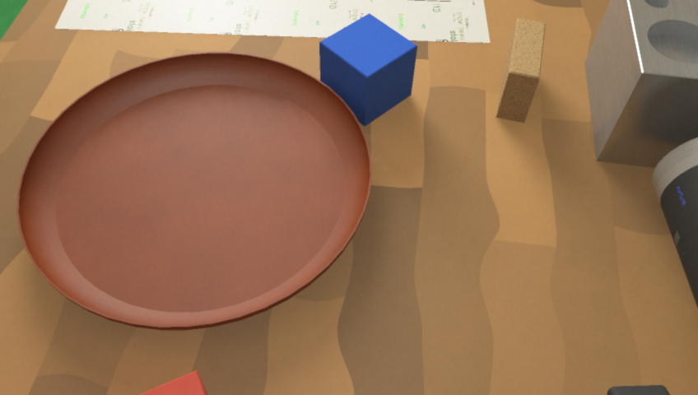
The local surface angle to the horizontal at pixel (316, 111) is 25 deg.
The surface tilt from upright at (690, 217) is 18 deg.
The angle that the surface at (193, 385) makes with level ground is 0 deg.
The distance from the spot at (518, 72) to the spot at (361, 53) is 9 cm.
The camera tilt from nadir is 37 deg.
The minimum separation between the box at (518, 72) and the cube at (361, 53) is 5 cm.
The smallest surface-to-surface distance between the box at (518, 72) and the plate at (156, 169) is 9 cm.
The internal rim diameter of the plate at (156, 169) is 18 cm.
